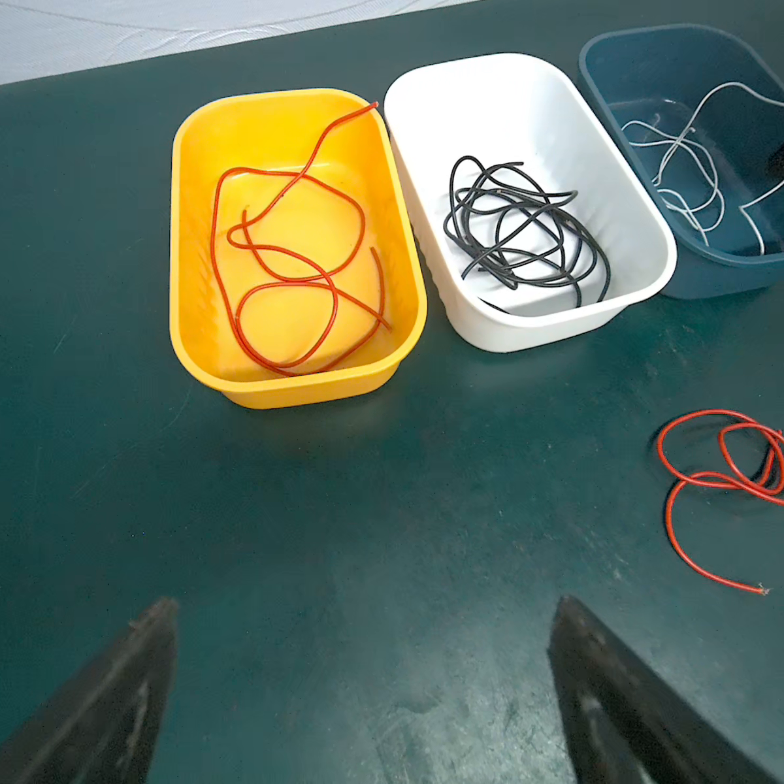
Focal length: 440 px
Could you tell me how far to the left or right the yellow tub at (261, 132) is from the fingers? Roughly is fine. left 8 cm
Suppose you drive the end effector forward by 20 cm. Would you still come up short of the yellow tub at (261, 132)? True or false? true
